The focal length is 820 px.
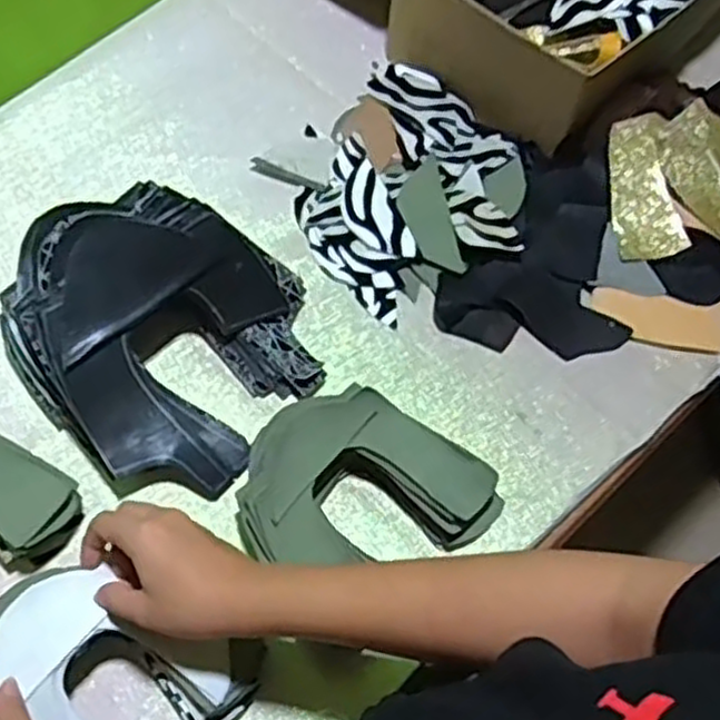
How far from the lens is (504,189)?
0.71 metres

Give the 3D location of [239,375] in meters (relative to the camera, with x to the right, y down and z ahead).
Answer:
(-0.094, 0.015, 0.644)

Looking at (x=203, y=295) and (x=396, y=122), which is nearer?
(x=203, y=295)

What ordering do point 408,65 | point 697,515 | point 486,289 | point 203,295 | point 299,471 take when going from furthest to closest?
1. point 697,515
2. point 408,65
3. point 486,289
4. point 203,295
5. point 299,471

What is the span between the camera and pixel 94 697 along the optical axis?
0.53m

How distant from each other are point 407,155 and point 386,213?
63 mm

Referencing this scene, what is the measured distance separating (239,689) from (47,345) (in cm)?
26.8

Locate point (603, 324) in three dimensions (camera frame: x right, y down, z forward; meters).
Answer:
(0.196, -0.025, 0.684)

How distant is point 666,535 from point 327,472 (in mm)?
1070

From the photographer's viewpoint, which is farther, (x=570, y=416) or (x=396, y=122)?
(x=396, y=122)

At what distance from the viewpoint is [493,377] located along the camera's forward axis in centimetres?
66.3

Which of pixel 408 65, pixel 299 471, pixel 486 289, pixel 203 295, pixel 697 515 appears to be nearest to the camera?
pixel 299 471

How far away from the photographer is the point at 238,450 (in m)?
0.61

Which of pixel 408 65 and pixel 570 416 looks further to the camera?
pixel 408 65

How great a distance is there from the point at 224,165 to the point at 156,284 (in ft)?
0.59

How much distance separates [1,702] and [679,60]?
2.468ft

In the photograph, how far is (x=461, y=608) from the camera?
40.1cm

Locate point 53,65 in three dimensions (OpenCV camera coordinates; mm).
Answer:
(-270, -253, 761)

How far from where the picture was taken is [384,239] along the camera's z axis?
2.279ft

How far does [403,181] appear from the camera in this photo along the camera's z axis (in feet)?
2.35

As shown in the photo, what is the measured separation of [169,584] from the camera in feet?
1.52

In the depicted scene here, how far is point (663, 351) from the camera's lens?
0.68m

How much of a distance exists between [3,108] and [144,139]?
0.409 ft
